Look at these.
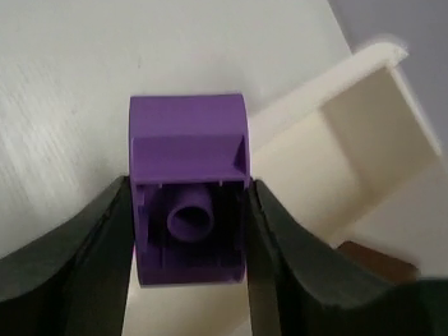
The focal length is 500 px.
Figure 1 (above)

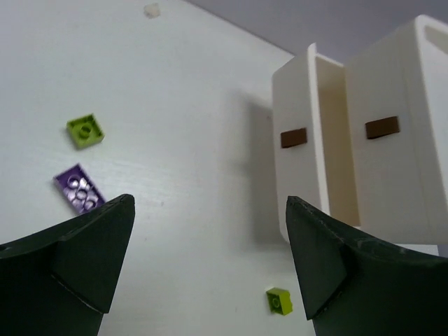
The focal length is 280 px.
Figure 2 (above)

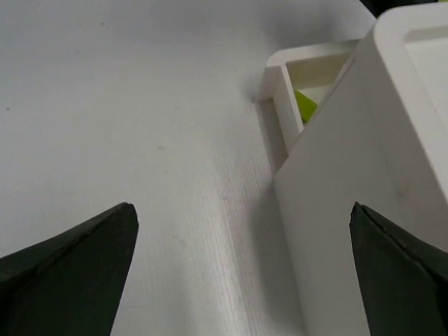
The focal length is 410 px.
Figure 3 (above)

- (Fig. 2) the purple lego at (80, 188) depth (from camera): 31.6cm
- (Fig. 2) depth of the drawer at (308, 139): 34.7cm
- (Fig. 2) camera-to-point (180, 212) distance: 39.1cm
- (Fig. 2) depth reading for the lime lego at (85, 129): 33.7cm
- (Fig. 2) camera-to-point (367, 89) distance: 35.7cm
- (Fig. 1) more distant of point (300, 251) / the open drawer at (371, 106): The open drawer at (371, 106)
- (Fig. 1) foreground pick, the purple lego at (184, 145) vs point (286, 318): Point (286, 318)
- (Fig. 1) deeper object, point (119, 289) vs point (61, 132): Point (61, 132)
